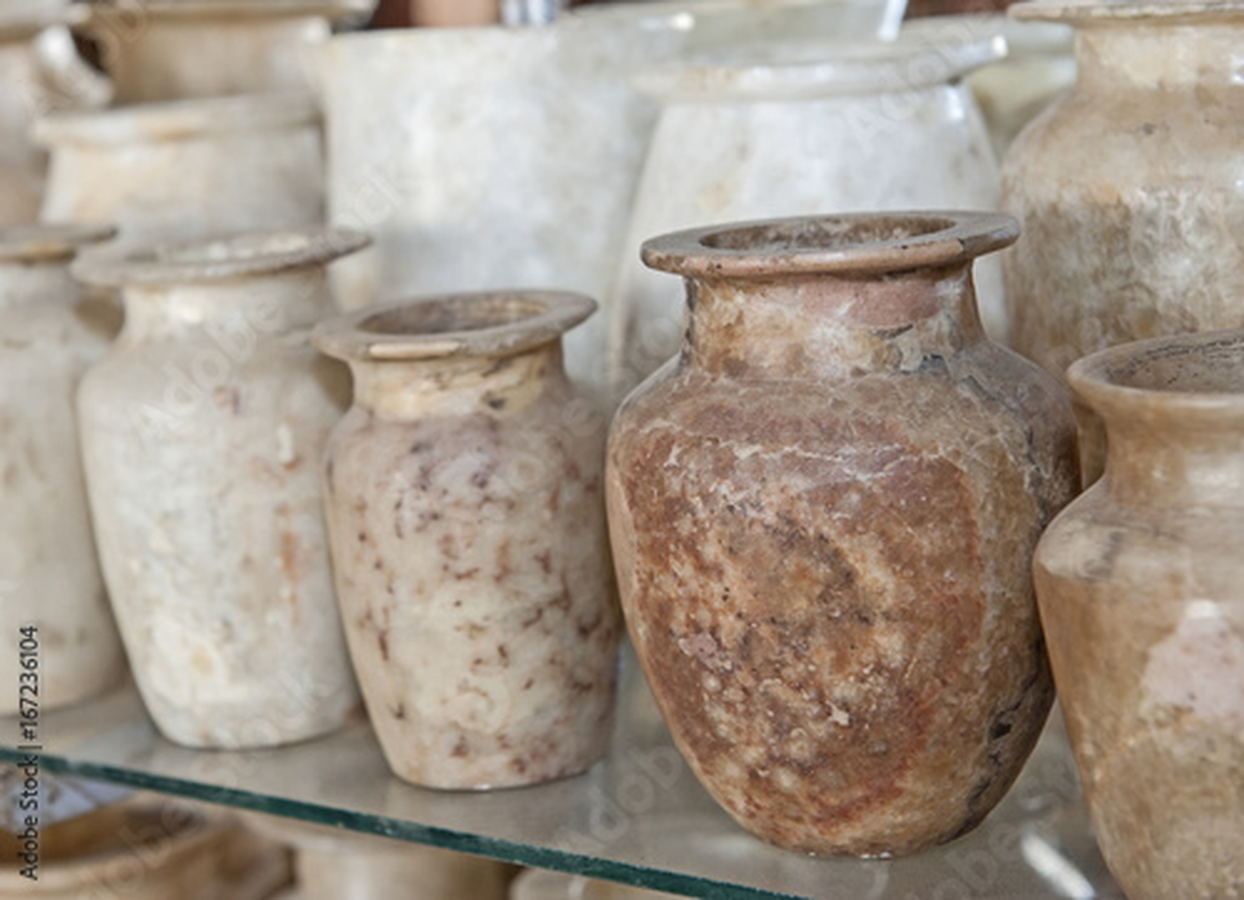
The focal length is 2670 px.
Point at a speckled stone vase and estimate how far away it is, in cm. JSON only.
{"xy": [842, 528], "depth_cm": 80.7}
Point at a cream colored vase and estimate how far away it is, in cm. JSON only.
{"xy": [220, 486], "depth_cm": 99.7}
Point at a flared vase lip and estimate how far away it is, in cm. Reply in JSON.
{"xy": [829, 244], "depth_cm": 89.9}
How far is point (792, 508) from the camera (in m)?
0.81
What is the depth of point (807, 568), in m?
0.81
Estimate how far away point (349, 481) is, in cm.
93.8
